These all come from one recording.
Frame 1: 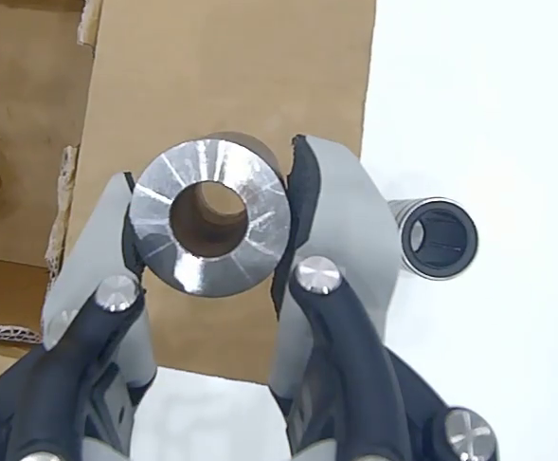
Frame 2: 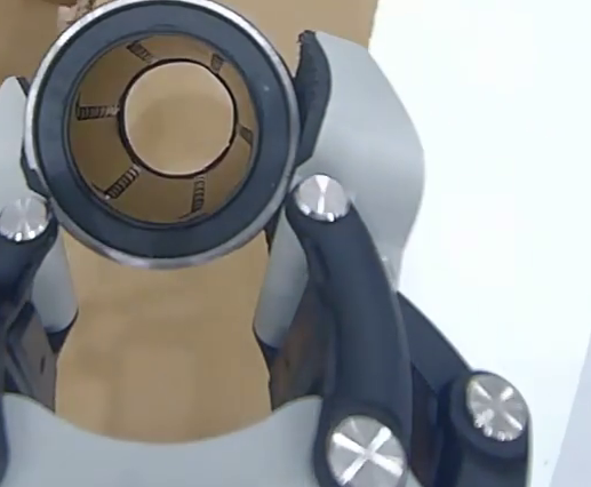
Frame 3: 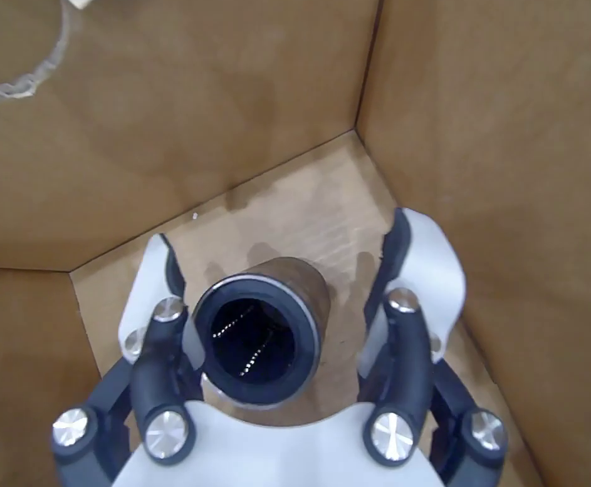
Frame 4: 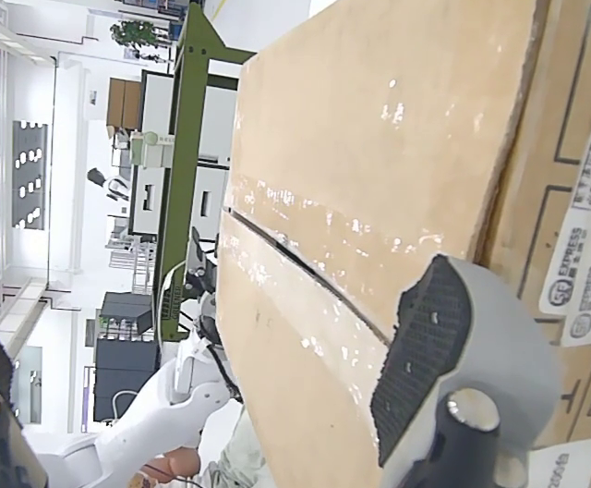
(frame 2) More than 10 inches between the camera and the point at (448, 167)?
yes
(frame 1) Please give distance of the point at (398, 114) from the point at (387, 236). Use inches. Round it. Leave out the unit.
11
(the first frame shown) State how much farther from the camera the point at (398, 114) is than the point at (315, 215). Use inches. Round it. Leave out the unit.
10
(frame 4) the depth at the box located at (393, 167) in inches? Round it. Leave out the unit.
5
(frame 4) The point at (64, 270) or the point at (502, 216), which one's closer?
point at (502, 216)
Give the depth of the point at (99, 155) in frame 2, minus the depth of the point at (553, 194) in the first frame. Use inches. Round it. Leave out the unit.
-11
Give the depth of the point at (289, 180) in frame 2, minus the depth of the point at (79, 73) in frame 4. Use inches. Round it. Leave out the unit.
-224
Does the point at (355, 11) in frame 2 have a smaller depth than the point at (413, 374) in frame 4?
no
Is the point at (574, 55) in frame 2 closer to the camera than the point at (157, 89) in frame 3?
no
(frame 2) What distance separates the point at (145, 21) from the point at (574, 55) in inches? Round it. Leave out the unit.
16
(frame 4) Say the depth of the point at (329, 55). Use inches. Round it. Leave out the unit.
7
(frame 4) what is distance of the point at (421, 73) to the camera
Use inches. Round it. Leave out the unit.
5
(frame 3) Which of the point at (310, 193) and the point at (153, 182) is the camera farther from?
point at (310, 193)
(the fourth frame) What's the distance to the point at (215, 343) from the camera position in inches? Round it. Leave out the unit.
21
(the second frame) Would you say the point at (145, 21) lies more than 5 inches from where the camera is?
no
